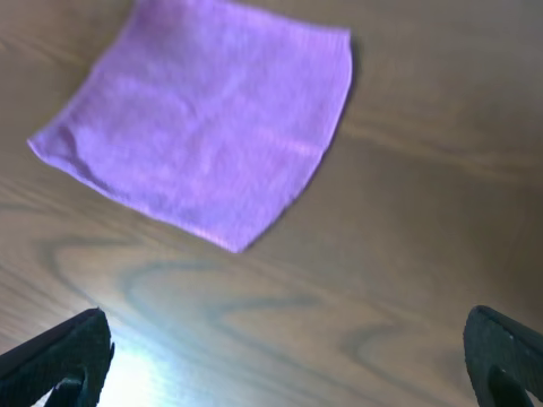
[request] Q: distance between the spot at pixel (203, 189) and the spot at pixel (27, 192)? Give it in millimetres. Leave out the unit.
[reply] 202
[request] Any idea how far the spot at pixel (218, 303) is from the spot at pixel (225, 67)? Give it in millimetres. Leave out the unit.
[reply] 280
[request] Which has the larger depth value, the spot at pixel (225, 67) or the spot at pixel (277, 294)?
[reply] spot at pixel (225, 67)
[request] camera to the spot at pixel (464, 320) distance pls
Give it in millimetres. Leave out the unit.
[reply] 349
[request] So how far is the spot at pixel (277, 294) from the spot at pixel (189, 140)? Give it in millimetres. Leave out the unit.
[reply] 200
